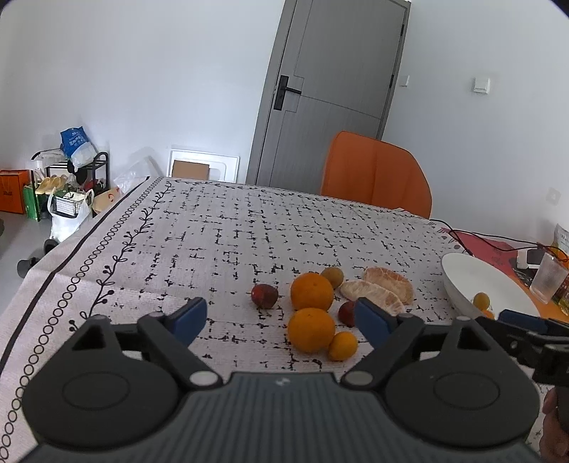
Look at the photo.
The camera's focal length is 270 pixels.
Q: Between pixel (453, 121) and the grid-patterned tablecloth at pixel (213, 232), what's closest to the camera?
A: The grid-patterned tablecloth at pixel (213, 232)
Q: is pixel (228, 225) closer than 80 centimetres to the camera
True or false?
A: True
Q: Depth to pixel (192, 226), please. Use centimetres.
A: Roughly 34.6 centimetres
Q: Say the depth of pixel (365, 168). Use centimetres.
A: Roughly 85.0 centimetres
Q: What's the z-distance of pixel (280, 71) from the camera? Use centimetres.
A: Roughly 143.0 centimetres
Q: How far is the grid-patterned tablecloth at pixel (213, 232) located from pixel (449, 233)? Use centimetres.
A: Roughly 54.7 centimetres
